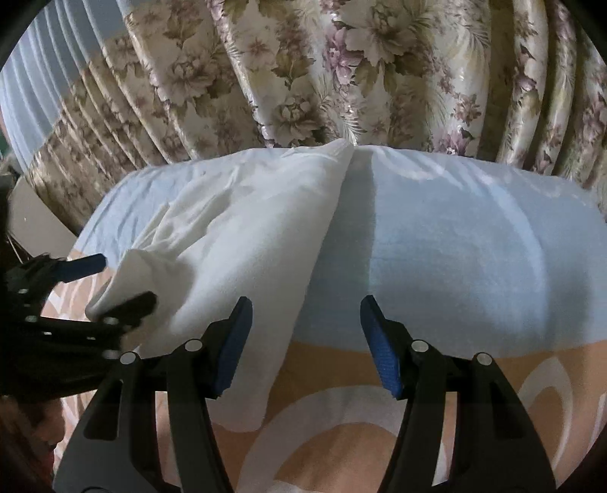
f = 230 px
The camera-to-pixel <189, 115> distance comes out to 46 cm.
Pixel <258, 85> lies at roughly 41 cm from the camera.
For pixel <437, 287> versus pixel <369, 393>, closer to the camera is pixel <369, 393>.
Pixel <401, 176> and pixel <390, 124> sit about 26 cm from each other.
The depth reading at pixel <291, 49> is 37 cm.
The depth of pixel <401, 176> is 24 cm.
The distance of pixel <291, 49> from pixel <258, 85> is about 11 cm.
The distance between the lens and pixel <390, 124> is 42 cm.
